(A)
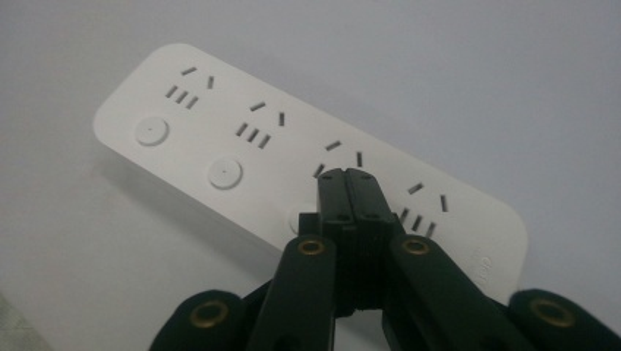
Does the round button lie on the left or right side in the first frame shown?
left

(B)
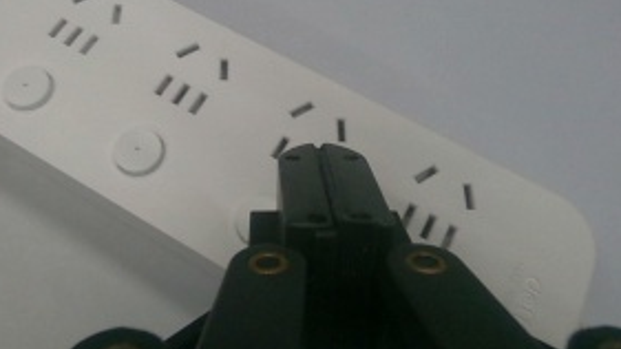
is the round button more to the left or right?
left

